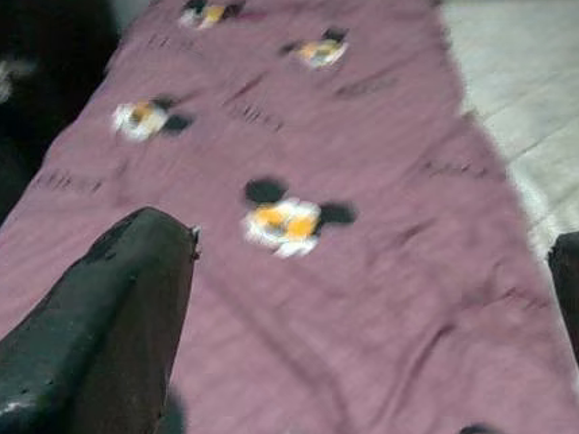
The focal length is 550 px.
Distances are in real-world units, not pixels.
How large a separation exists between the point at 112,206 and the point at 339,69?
45.0cm

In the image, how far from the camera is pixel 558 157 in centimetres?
74.3

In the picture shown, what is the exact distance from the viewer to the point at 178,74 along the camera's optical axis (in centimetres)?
96.8

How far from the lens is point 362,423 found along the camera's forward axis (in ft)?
1.450

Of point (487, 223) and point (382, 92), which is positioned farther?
point (382, 92)

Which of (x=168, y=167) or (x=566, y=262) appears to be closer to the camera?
(x=566, y=262)

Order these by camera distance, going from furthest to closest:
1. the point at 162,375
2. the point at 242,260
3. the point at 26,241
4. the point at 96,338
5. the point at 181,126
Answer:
the point at 181,126
the point at 26,241
the point at 242,260
the point at 162,375
the point at 96,338

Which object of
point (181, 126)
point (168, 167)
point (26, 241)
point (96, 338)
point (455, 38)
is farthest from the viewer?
point (455, 38)

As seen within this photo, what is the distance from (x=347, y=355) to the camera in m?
0.494

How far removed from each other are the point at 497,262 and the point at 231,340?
0.284 meters

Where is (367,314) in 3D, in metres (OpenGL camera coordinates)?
(0.076, -0.095, -0.532)

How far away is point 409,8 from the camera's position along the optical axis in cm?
109.8

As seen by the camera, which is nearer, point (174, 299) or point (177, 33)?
point (174, 299)

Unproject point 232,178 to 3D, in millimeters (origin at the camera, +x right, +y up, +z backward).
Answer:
(-73, 49, -729)

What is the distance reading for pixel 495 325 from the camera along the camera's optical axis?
0.505m

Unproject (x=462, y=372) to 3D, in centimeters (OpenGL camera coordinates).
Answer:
(14.8, -13.4, -46.4)

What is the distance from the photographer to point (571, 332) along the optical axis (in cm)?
9.5

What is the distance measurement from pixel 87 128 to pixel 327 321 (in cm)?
54.4

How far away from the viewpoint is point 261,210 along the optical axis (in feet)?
2.197

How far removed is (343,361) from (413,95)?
0.505 metres

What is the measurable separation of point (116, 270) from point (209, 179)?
66.1 cm

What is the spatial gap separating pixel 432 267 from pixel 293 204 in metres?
0.192

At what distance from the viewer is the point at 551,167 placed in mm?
724
